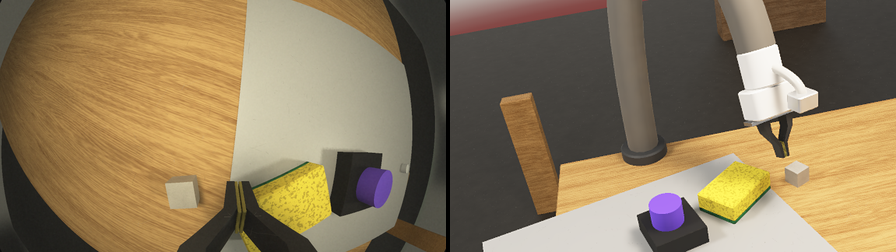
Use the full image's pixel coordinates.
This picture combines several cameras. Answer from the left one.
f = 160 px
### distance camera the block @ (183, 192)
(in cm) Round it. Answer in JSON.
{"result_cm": 14}

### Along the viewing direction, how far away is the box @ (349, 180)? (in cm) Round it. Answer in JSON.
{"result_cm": 14}

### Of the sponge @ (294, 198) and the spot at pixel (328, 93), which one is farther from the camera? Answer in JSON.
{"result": "spot at pixel (328, 93)"}

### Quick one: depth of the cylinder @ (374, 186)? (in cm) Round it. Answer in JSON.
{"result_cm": 11}

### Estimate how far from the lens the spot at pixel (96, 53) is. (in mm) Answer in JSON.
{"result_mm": 175}

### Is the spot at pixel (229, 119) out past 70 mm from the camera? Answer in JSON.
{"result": true}

